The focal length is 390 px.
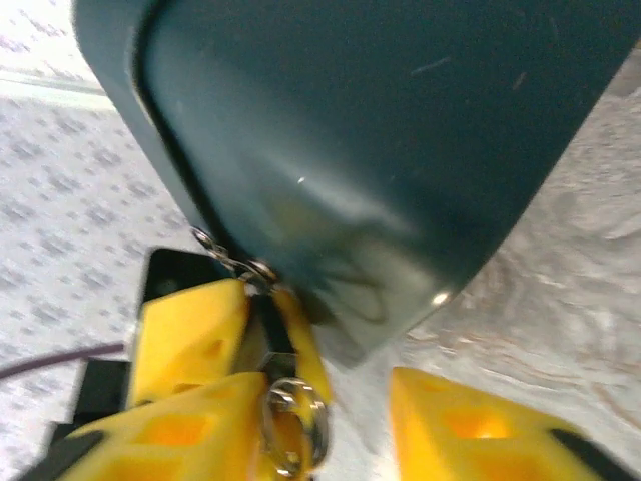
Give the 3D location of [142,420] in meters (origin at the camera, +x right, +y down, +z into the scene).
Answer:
(-0.032, 0.032, 0.069)

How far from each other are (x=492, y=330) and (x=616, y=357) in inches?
2.53

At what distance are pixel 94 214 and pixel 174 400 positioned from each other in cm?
73.8

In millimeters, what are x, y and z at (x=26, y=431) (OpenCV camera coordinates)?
(-459, 296, 601)

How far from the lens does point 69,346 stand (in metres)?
0.65

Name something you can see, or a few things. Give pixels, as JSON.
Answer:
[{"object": "blue tin", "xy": [381, 130]}, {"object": "silvery key ring", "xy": [297, 426]}]

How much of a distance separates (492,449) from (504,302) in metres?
0.16

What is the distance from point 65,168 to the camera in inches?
27.55

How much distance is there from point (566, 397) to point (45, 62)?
85.1 centimetres

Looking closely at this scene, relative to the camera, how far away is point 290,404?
8.9 centimetres

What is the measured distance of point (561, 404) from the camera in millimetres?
173

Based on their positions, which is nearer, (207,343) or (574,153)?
(207,343)

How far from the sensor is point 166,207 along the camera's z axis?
2.465 ft

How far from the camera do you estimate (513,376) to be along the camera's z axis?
19.8cm

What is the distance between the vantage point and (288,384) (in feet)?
0.30

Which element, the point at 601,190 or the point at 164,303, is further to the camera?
the point at 601,190

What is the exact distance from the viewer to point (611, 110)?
0.518ft

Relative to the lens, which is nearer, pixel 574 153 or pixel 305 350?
pixel 305 350
